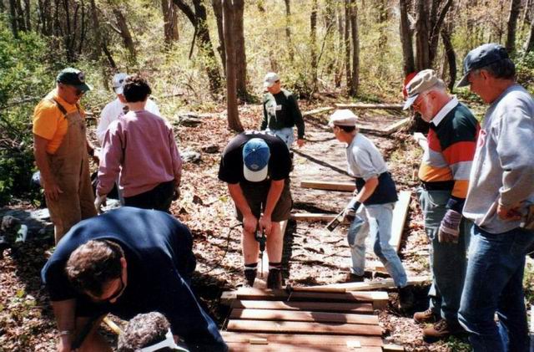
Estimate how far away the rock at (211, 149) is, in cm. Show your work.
Endpoints: (201, 150), (219, 147)
True span ≈ 37.5 cm
Span in pixels = sqrt((219 - 201)^2 + (150 - 147)^2) = 18 px
Focal length ≈ 460 px
Depth = focal length * true span / span in pixels = 460 * 37.5 / 18 = 958.3 cm
